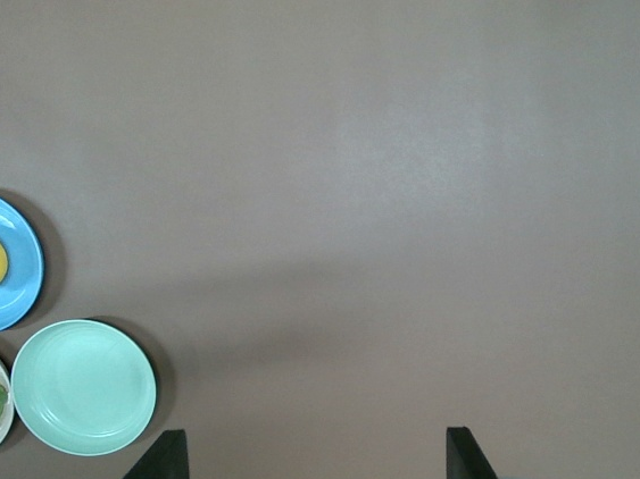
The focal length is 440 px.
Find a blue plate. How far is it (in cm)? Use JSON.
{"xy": [7, 301], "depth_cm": 58.7}
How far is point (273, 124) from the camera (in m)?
0.57
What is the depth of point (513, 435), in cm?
63.1
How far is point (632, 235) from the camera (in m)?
0.59
